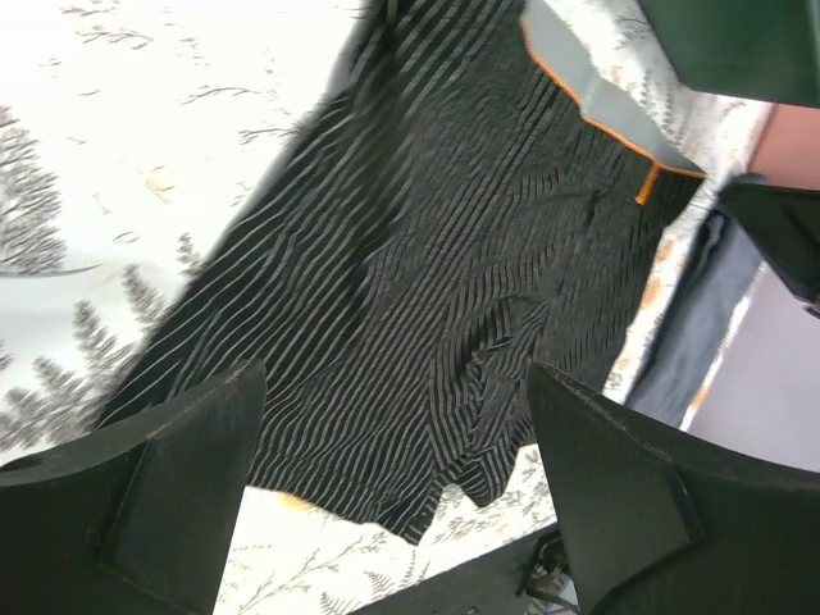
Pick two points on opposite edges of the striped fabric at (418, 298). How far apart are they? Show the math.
Physical span ≈ 23.0 cm
Endpoints: (290, 491), (559, 89)
Apparent span = √((559 - 290)² + (491 - 89)²) = 484 px
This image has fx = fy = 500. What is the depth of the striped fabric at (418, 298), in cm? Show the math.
Depth = focal length × physical span / apparent span = 500 × 23.0 / 484 = 23.8 cm
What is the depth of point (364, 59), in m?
0.179
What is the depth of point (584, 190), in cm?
29.4
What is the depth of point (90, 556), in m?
0.067
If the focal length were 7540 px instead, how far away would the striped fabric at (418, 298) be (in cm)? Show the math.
Depth = focal length × physical span / apparent span = 7540 × 23.0 / 484 = 358.3 cm
